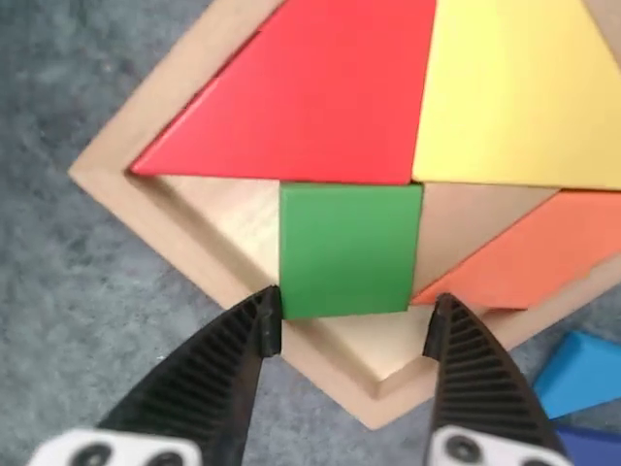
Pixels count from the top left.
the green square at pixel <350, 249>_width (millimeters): 37
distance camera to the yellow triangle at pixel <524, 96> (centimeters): 10
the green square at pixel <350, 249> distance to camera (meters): 0.12
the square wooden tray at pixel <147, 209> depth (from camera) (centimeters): 12
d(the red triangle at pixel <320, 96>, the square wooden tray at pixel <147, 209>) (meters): 0.05
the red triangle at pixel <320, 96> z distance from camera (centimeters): 10
